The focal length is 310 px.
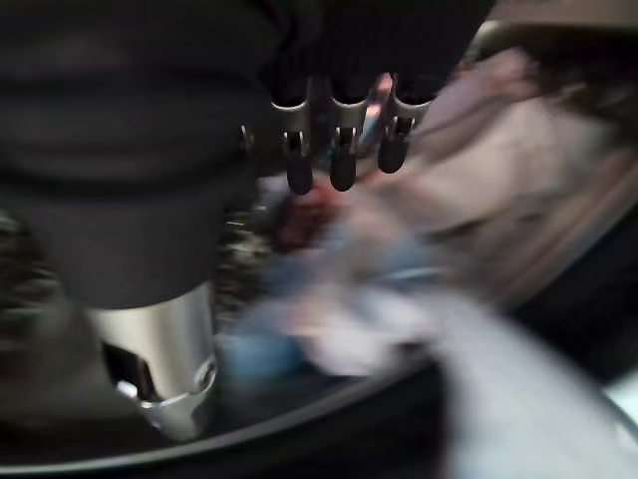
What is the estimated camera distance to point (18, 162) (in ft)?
0.16

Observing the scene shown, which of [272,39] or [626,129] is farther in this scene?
[626,129]

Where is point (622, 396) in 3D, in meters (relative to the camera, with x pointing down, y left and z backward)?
(0.059, -0.132, -0.128)

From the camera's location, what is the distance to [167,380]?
0.273 ft

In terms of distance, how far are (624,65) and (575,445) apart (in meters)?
0.18

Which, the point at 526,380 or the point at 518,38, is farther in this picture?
the point at 518,38

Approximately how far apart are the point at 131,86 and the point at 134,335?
2.09 inches

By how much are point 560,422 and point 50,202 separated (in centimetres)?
16.1

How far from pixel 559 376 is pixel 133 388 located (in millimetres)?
145

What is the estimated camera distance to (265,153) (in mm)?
142

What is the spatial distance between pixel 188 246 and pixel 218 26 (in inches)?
1.52

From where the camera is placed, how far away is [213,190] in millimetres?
60

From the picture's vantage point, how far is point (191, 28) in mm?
43

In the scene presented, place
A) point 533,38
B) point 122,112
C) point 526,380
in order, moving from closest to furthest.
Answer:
1. point 122,112
2. point 526,380
3. point 533,38

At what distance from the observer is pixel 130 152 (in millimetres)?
50

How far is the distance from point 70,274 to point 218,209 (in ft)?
0.10

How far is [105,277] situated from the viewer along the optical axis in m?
0.06

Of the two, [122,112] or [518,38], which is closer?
[122,112]

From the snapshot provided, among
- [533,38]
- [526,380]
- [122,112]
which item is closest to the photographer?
[122,112]

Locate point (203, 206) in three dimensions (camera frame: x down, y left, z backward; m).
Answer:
(-0.009, 0.019, -0.061)

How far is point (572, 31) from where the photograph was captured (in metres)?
0.16

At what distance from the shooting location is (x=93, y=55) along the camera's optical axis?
0.04 metres

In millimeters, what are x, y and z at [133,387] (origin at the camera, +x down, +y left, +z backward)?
(35, 45, -82)
